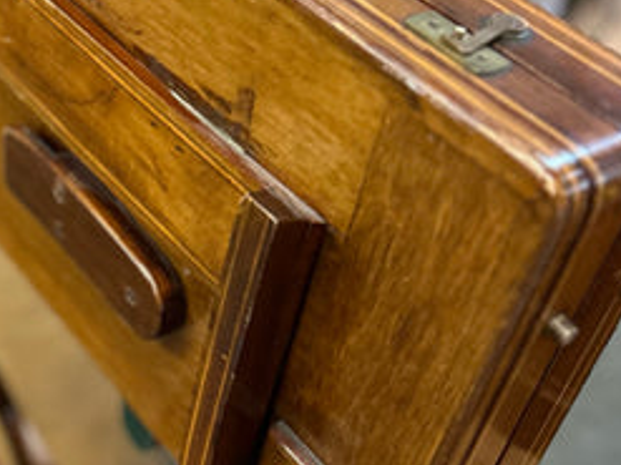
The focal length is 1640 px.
Prompt: The silver metal object @ x=471, y=41 or point x=99, y=202, which one's closer?
Response: The silver metal object @ x=471, y=41

Prompt: dist point x=378, y=267 to point x=99, y=202? In cm, please.
Response: Around 18.8cm

Prompt: Work out how far point x=353, y=84 is from the camera's viewpoint. In cm, please.
Response: Around 73.6cm

Prompt: What's the as-the-crow-flies distance from the silver metal object @ x=471, y=41 to point x=348, y=33? In cm, please.
Response: Around 5.6cm

Prompt: How far back from the lens is point x=348, y=33? In cm, please.
Response: Around 72.8cm

